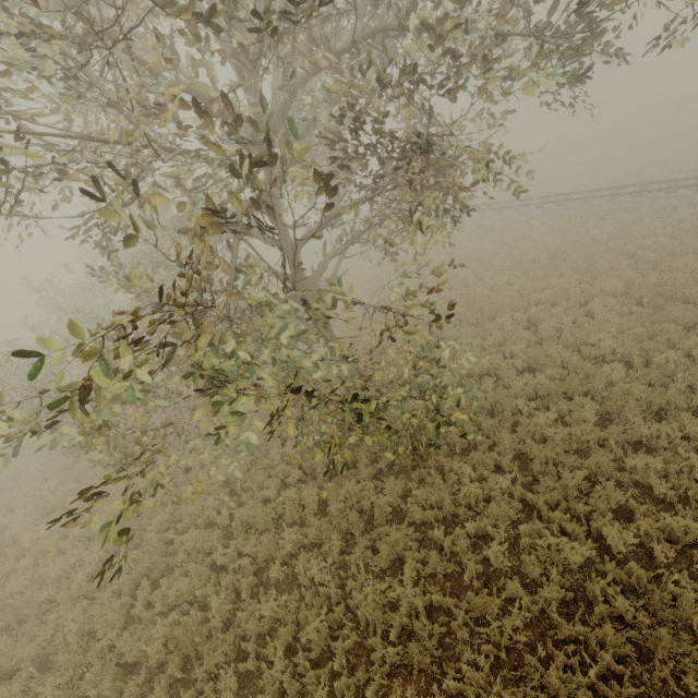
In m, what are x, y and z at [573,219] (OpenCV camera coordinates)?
(11.96, -6.90, 18.62)

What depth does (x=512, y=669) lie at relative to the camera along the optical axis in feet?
17.3

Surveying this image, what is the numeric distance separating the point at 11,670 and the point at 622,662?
1135 cm

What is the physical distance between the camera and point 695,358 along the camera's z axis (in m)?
9.02

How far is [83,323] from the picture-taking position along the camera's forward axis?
14.8 meters

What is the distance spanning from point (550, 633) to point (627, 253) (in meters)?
15.2

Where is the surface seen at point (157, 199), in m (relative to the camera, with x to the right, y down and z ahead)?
(-1.71, -1.34, 3.13)

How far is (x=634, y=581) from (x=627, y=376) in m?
5.81

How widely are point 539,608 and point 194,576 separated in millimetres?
6724

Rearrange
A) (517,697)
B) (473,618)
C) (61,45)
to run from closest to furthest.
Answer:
(61,45)
(517,697)
(473,618)

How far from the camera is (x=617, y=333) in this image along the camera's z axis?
10961mm

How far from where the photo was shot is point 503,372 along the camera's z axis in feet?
34.4

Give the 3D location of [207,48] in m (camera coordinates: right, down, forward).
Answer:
(-1.49, -3.17, 3.69)

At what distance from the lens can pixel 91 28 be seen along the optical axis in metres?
2.87

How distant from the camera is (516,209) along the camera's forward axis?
2264 cm

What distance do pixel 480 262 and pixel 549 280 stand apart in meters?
4.74

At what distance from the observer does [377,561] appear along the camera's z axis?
6777 mm

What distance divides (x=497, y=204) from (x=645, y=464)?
73.8ft

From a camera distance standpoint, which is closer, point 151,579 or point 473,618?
point 473,618

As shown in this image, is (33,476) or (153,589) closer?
(153,589)

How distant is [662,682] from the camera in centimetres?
478

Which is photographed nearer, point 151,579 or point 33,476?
point 151,579

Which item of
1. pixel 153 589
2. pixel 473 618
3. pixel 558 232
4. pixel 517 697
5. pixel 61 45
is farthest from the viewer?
pixel 558 232
